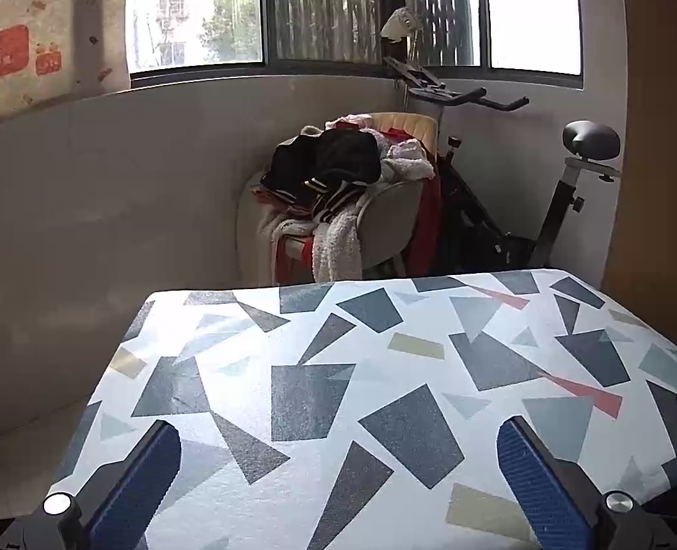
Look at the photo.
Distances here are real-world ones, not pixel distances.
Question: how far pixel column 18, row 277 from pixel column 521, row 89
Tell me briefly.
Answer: Somewhere around 192.3 centimeters.

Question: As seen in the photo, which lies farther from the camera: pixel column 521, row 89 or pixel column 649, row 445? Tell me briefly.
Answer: I think pixel column 521, row 89.

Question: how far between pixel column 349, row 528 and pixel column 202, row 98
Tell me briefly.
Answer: Best guess: 129.9 centimeters.

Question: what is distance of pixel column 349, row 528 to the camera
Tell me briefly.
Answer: Approximately 30.6 centimeters.

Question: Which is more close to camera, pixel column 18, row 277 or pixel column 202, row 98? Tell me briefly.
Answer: Pretty sure it's pixel column 18, row 277.

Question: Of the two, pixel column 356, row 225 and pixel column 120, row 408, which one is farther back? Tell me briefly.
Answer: The more distant is pixel column 356, row 225.

